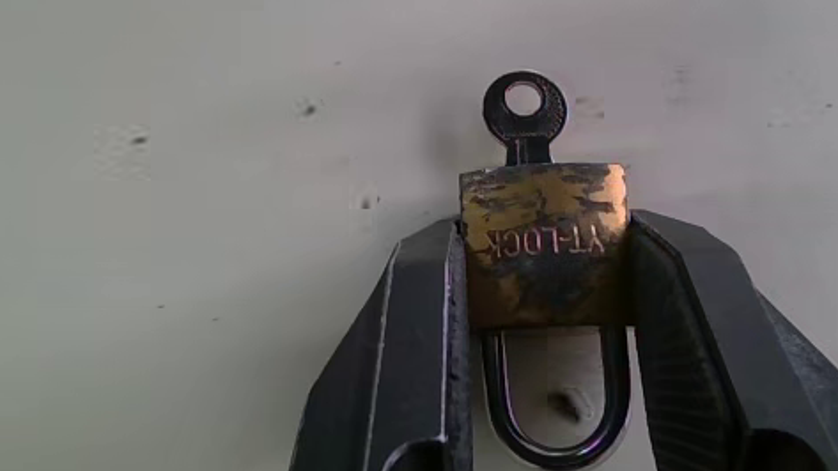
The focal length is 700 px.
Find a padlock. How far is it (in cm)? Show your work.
Location: (544, 222)
Edge pixels: (543, 76), (547, 468)
Apparent span = sqrt((547 - 543)**2 + (468 - 76)**2) = 392 px
Real span ~ 5.4 cm
Distance from the camera = focal length * real span / apparent span = 700 * 5.4 / 392 = 9.6 cm
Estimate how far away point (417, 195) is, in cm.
11.5
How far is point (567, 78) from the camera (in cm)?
12.1
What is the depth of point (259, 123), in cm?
11.8
